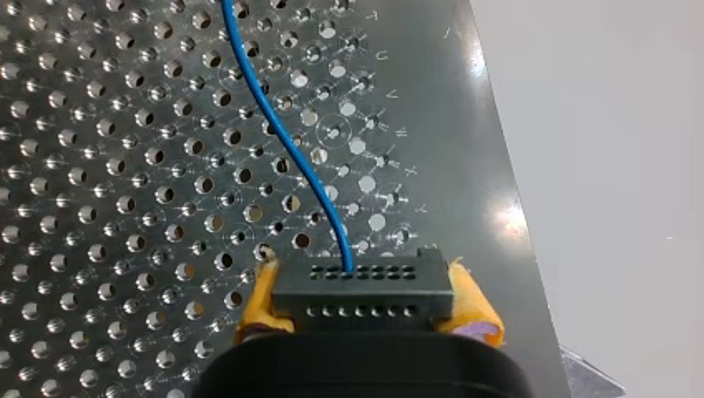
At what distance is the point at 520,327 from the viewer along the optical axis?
0.250m

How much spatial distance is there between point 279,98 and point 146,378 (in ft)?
0.511

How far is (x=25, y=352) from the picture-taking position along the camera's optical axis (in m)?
0.252

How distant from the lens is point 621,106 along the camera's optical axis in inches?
10.03

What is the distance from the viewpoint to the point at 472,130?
9.89 inches

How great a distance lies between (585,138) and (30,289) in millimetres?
291

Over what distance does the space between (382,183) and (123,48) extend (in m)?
0.147

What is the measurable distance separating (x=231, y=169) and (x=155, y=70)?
0.207 ft

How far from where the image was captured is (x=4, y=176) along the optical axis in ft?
0.829

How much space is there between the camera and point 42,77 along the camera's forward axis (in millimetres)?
253

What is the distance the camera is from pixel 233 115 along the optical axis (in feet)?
0.826

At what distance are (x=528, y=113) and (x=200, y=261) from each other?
182mm

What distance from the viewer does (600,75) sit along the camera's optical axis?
25.4 centimetres

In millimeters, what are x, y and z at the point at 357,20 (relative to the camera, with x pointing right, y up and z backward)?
(2, 97, -252)

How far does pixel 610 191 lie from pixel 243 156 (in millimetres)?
188

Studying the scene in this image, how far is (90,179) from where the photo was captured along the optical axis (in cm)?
25.2

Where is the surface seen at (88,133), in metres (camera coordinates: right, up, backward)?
(-0.133, 0.040, -0.252)

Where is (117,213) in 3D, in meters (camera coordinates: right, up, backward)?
(-0.119, 0.000, -0.252)
